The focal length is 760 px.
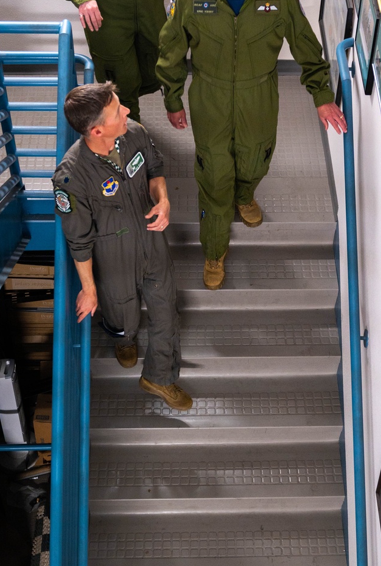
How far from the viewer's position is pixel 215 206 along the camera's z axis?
153 inches

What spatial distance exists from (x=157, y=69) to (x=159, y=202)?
0.72 m

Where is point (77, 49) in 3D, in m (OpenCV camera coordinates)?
(-0.79, -1.63, 5.29)

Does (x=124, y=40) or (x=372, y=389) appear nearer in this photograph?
(x=372, y=389)

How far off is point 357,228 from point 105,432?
1694mm

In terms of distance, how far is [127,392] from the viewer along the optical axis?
4.20 metres

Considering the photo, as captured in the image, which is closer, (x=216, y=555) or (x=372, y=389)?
(x=372, y=389)

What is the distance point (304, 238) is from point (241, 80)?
47.9 inches

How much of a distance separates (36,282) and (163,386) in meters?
1.30

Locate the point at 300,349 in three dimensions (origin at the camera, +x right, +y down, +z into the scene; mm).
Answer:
(606, 365, 4199)

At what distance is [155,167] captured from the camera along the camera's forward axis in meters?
3.30

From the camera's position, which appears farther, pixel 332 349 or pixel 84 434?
pixel 332 349

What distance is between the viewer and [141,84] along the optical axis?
437cm

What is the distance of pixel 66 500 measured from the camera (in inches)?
132

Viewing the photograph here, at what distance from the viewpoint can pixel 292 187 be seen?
4510mm

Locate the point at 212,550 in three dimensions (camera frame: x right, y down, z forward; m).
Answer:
(0.11, 1.35, 3.92)

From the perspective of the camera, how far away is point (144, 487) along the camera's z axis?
13.2 ft

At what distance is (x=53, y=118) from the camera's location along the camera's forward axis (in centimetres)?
495

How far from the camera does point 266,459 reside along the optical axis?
4070 millimetres

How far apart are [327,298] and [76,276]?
1.49m

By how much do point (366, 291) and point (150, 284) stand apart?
101 cm
